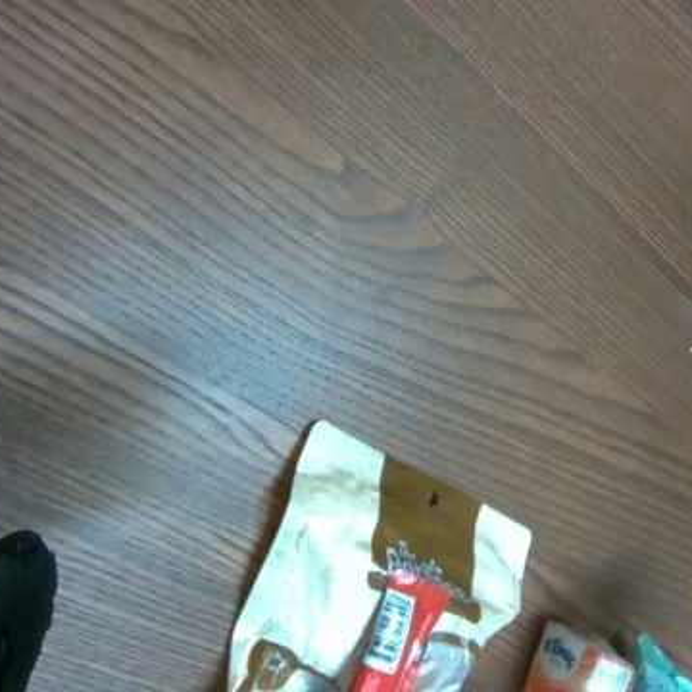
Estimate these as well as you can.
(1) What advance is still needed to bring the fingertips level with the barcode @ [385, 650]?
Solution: 11.3 centimeters
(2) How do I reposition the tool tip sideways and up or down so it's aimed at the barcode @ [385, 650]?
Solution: 0.6 centimeters to the right and 16.4 centimeters down
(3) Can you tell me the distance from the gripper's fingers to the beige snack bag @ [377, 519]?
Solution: 19.6 centimeters
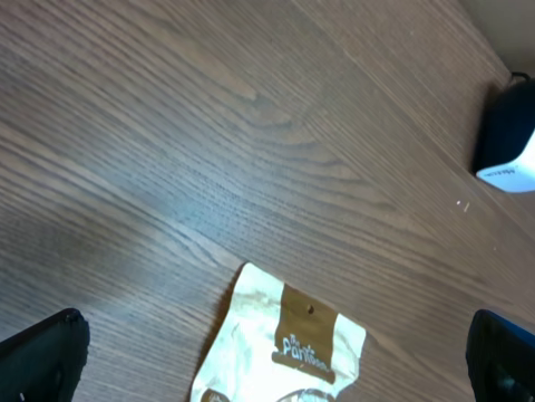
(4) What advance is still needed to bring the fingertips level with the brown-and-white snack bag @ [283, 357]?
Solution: 13.9 centimeters
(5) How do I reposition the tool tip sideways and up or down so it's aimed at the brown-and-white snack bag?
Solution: 0.9 centimeters to the right and 17.3 centimeters down
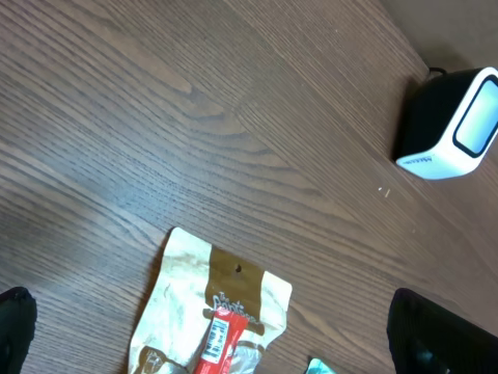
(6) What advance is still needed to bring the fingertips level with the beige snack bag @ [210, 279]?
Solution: 15.3 centimeters
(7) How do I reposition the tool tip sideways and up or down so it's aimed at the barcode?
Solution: 0.4 centimeters to the right and 16.5 centimeters down
